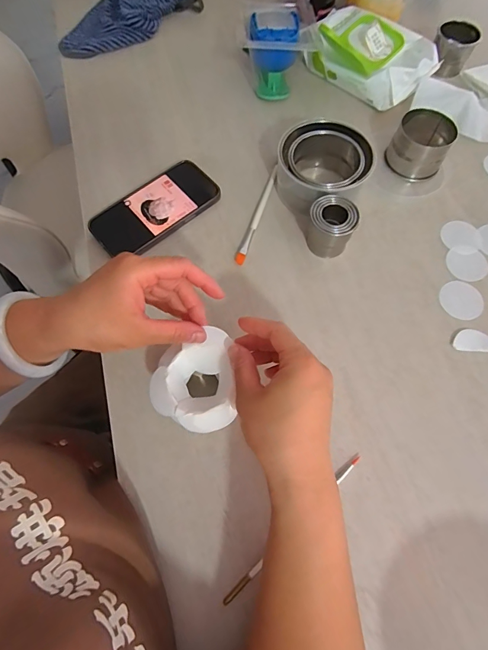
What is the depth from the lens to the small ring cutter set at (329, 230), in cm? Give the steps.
Edges: (332, 195), (332, 258)
Physical span across the line of sight ≈ 7.3 cm
Apparent span = 258 − 195 = 63 px
Focal length ≈ 380 px
Distance from the camera = focal length × physical span / apparent span = 380 × 7.3 / 63 = 44.0 cm
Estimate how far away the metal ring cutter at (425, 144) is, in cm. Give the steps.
Edges: (438, 111), (403, 177)
Physical span across the line of sight ≈ 9.8 cm
Apparent span = √((438 − 403)² + (177 − 111)²) = 75 px
Distance from the camera = focal length × physical span / apparent span = 380 × 9.8 / 75 = 49.7 cm
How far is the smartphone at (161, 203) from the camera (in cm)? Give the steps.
Edges: (100, 246), (207, 175)
Physical span across the line of sight ≈ 16.1 cm
Apparent span = √((207 − 100)² + (246 − 175)²) = 128 px
Distance from the camera = focal length × physical span / apparent span = 380 × 16.1 / 128 = 47.8 cm
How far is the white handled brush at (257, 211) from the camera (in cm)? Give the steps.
Edges: (276, 165), (237, 264)
Physical span across the line of sight ≈ 13.4 cm
Apparent span = √((276 − 237)² + (264 − 165)²) = 106 px
Distance from the camera = focal length × physical span / apparent span = 380 × 13.4 / 106 = 48.0 cm
